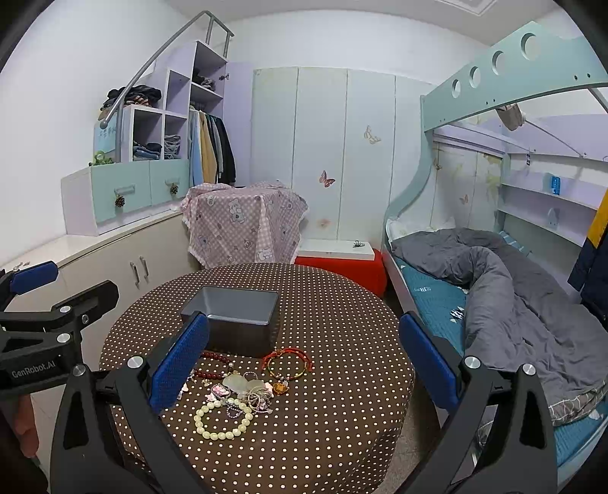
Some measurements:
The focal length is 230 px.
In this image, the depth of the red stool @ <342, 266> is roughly 160 centimeters.
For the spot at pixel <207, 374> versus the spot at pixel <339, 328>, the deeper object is the spot at pixel <339, 328>.
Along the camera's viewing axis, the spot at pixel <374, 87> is 146 centimeters out.
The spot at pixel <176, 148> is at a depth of 120 centimeters.
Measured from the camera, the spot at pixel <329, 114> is 159 centimeters away.
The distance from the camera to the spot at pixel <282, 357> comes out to 32 centimeters.
